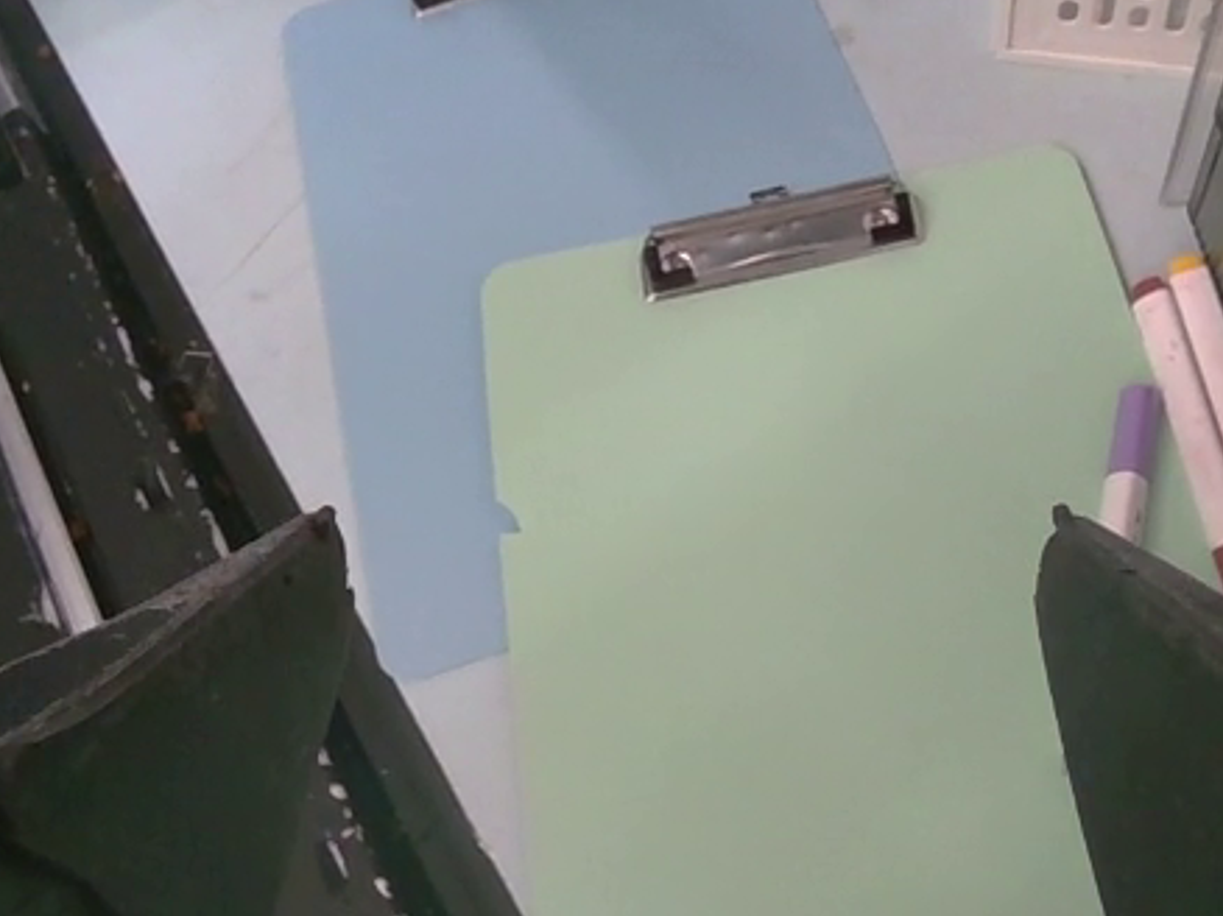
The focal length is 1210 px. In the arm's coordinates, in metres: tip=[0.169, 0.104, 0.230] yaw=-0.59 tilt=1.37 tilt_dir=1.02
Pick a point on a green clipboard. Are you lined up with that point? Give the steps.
Green clipboard: at (794, 448)
Where the gripper would land if lowered vertically: (832, 813)
Gap right in the image ≈ -0.007 m
Gap up in the image ≈ 0.116 m
Image right, in the arm's axes = (cos(yaw), sin(yaw)) = (cos(-0.59), sin(-0.59)) = (0.831, -0.556)
Image up, in the arm's axes = (-sin(yaw), cos(yaw)) = (0.556, 0.831)
Move = gap right * image right + gap up * image up = -0.007 * (0.831, -0.556) + 0.116 * (0.556, 0.831) = (0.059, 0.100) m
New position = tip + move = (0.169, 0.104) + (0.059, 0.100) = (0.228, 0.204) m
Distance to move = sqrt(0.059^2 + 0.100^2) = 0.116 m
Lined up (within 0.02 m)? 0.116 >= 0.02, so no
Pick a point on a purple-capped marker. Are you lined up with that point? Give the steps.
Purple-capped marker: at (1140, 400)
Where the gripper would land if lowered vertically: (832, 813)
Gap right in the image ≈ 0.104 m
Gap up in the image ≈ 0.120 m
Image right, in the arm's axes = (cos(yaw), sin(yaw)) = (cos(-0.59), sin(-0.59)) = (0.831, -0.556)
Image up, in the arm's axes = (-sin(yaw), cos(yaw)) = (0.556, 0.831)
Move = gap right * image right + gap up * image up = 0.104 * (0.831, -0.556) + 0.120 * (0.556, 0.831) = (0.153, 0.042) m
New position = tip + move = (0.169, 0.104) + (0.153, 0.042) = (0.322, 0.146) m
Distance to move = sqrt(0.153^2 + 0.042^2) = 0.159 m
Lined up (within 0.02 m)? 0.159 >= 0.02, so no
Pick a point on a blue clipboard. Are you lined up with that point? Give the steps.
Blue clipboard: at (531, 121)
Where the gripper would land if lowered vertically: (832, 813)
Gap right in the image ≈ -0.105 m
Gap up in the image ≈ 0.265 m
Image right, in the arm's axes = (cos(yaw), sin(yaw)) = (cos(-0.59), sin(-0.59)) = (0.831, -0.556)
Image up, in the arm's axes = (-sin(yaw), cos(yaw)) = (0.556, 0.831)
Move = gap right * image right + gap up * image up = -0.105 * (0.831, -0.556) + 0.265 * (0.556, 0.831) = (0.060, 0.279) m
New position = tip + move = (0.169, 0.104) + (0.060, 0.279) = (0.229, 0.383) m
Distance to move = sqrt(0.060^2 + 0.279^2) = 0.285 m
Lined up (within 0.02 m)? 0.285 >= 0.02, so no
